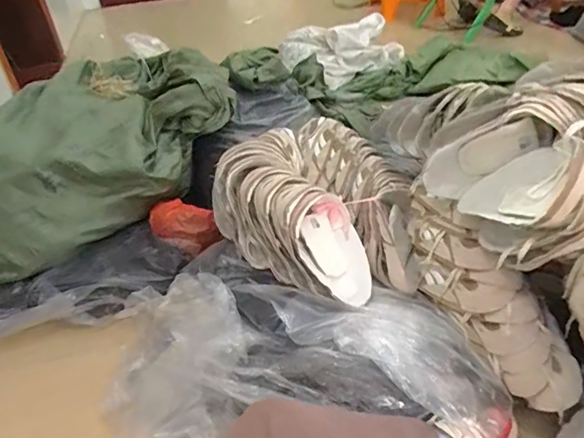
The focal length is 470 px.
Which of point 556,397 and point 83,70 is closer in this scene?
point 556,397

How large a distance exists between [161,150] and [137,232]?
229 millimetres

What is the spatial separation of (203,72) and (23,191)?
0.540 meters

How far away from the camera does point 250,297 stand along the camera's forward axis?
2.779ft

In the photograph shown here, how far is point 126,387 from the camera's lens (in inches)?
36.14

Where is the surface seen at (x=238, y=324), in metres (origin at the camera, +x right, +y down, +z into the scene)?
(-0.091, 0.181, 0.804)

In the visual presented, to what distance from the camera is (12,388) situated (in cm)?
98.9

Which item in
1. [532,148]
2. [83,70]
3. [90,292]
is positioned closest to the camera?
[532,148]

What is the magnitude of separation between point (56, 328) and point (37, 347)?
5.6 cm

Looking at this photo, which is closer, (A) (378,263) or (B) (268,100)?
(A) (378,263)

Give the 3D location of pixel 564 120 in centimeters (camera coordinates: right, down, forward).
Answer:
(42.5, -15.4, 73.5)

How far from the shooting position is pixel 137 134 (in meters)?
1.225

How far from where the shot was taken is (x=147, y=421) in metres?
0.803

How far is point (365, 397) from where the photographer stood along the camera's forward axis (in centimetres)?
76.0

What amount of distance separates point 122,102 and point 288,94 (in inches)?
19.39

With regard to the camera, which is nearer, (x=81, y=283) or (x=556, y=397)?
(x=556, y=397)

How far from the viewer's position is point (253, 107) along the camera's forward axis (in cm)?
140.4

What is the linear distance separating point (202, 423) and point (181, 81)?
0.879m

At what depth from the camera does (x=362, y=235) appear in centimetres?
98.5

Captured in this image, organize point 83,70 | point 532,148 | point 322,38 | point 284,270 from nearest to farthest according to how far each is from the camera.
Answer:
point 532,148
point 284,270
point 83,70
point 322,38

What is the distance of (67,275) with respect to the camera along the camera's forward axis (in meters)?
1.167

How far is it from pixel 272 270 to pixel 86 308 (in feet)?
1.722

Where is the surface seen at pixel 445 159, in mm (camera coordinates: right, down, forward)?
(266, -104, 817)
